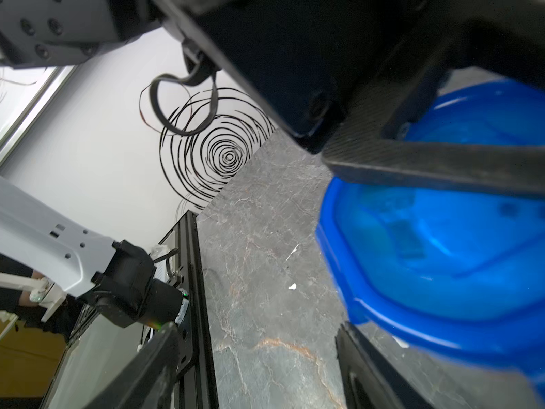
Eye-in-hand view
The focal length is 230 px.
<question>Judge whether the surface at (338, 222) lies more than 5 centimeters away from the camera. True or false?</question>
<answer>True</answer>
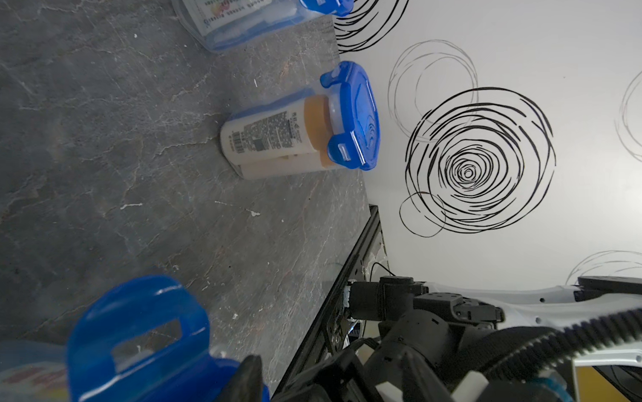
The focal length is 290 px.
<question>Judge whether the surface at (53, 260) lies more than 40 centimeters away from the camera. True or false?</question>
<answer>False</answer>
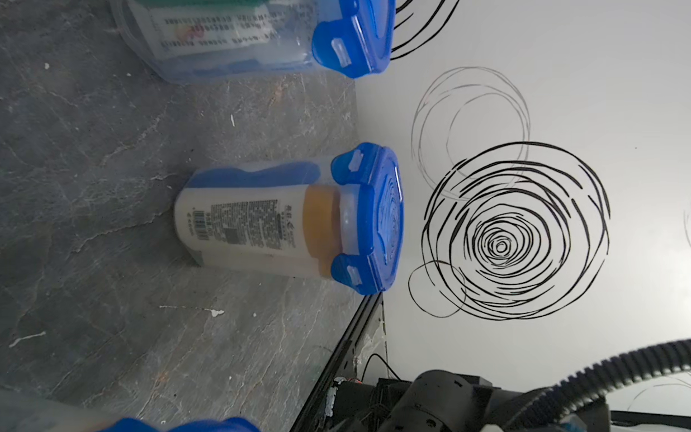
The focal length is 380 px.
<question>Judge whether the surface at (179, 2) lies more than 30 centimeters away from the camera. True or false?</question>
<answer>False</answer>
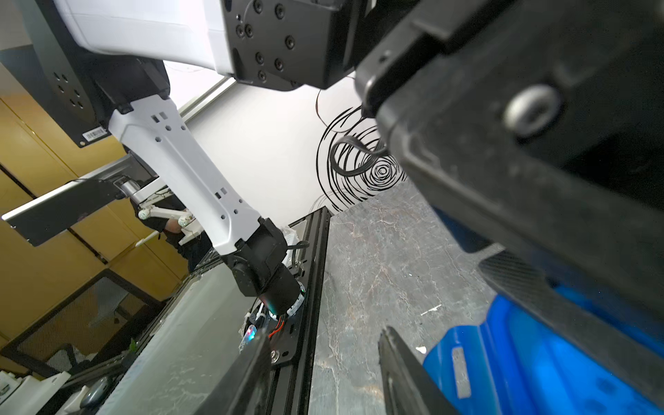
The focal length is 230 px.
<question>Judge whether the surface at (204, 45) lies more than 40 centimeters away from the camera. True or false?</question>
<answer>False</answer>
